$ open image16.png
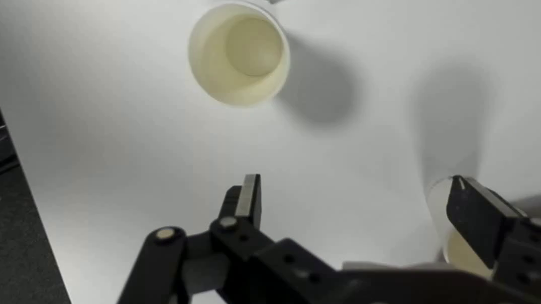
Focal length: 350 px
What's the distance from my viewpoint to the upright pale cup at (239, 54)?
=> About 13.5 inches.
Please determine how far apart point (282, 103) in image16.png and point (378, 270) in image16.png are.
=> About 11.3 inches.
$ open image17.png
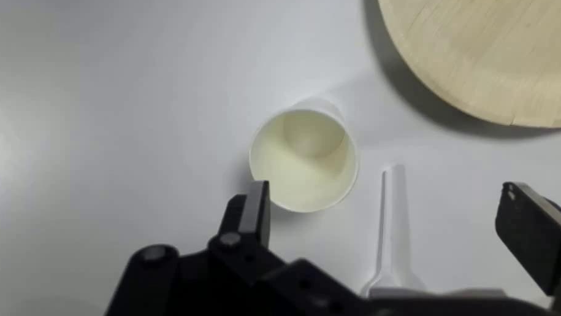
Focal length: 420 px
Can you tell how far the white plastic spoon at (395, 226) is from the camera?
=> About 15.6 inches.
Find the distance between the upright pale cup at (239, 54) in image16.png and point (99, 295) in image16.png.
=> About 15.0 inches.
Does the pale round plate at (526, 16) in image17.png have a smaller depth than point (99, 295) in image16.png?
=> Yes.
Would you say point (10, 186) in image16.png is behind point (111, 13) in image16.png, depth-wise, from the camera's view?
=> Yes.
